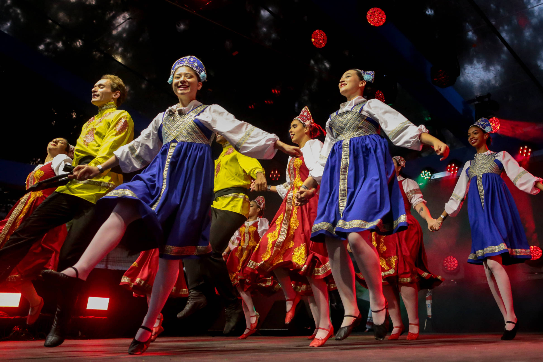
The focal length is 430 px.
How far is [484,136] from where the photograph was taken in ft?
13.5

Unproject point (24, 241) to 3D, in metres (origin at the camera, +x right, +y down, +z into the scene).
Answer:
(-1.54, 0.38, 2.71)

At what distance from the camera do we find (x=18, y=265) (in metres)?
3.71

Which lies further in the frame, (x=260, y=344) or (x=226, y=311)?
(x=226, y=311)

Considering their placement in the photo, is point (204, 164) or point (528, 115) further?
point (528, 115)

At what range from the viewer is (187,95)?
2586 mm

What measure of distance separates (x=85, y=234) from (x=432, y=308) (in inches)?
251

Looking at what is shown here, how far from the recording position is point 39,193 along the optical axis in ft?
13.8

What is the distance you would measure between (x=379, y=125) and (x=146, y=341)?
72.0 inches

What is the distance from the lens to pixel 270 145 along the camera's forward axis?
2359mm

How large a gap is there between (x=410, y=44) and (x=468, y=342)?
5.08 m

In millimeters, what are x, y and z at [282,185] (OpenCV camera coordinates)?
(109, 48, 4504)

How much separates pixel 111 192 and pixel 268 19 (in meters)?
5.58

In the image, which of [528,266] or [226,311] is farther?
[528,266]

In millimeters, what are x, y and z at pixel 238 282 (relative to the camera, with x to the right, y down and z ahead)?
(-357, 1094, 4688)

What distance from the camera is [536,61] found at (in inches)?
263

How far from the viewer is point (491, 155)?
4.02 m

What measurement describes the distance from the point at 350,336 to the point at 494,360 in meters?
3.72

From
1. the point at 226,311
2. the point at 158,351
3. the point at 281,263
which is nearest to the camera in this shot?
the point at 158,351

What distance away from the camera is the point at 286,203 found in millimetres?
3789

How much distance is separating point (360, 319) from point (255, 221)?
9.83 ft

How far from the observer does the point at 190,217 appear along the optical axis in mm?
2240

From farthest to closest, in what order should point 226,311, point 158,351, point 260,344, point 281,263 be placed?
point 226,311 > point 281,263 > point 260,344 > point 158,351
